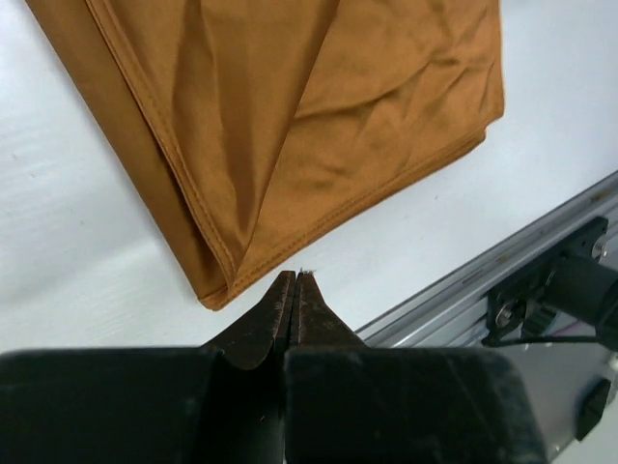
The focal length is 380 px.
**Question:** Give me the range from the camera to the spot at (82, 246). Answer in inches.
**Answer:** 6.6 in

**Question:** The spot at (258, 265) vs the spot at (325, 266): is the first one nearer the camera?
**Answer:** yes

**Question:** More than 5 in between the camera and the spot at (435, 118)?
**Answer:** yes

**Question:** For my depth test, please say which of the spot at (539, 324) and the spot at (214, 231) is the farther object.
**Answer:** the spot at (539, 324)

